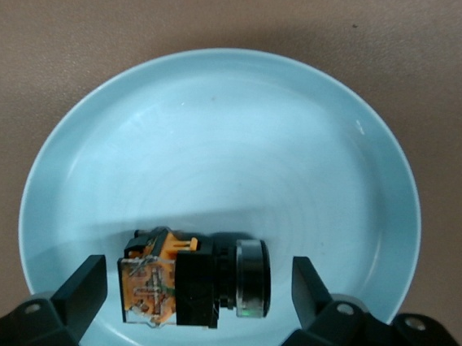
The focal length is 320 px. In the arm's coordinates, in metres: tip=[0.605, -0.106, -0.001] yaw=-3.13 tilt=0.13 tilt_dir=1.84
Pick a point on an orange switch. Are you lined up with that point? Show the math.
Orange switch: pixel (192, 285)
Going straight down, the gripper lands at: (199, 273)
Error right in the picture ≈ -0.002 m
Error up in the picture ≈ 0.011 m (measured parallel to the ground, though from here the point appears below the landing spot)
Picture right, in the arm's axes = (cos(yaw), sin(yaw)) = (cos(-3.13), sin(-3.13)) = (-1.000, -0.012)
Picture up, in the arm's axes = (-sin(yaw), cos(yaw)) = (0.012, -1.000)
Move = error right × picture right + error up × picture up = -0.002 × (-1.000, -0.012) + 0.011 × (0.012, -1.000) = (0.002, -0.011) m
Target = tip + move = (0.605, -0.106) + (0.002, -0.011) = (0.607, -0.117) m
Distance to move = √(0.002² + (-0.011)²) = 0.011 m
Lined up (within 0.02 m)? 0.011 < 0.02, so yes
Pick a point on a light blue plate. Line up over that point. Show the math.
Light blue plate: pixel (224, 143)
Going straight down, the gripper lands at: (199, 273)
Error right in the picture ≈ 0.014 m
Error up in the picture ≈ 0.069 m
Picture right, in the arm's axes = (cos(yaw), sin(yaw)) = (cos(-3.13), sin(-3.13)) = (-1.000, -0.012)
Picture up, in the arm's axes = (-sin(yaw), cos(yaw)) = (0.012, -1.000)
Move = error right × picture right + error up × picture up = 0.014 × (-1.000, -0.012) + 0.069 × (0.012, -1.000) = (-0.013, -0.069) m
Target = tip + move = (0.605, -0.106) + (-0.013, -0.069) = (0.592, -0.175) m
Distance to move = √((-0.013)² + (-0.069)²) = 0.070 m
Lined up to begin with (within 0.02 m)? 0.070 ≥ 0.02, so no
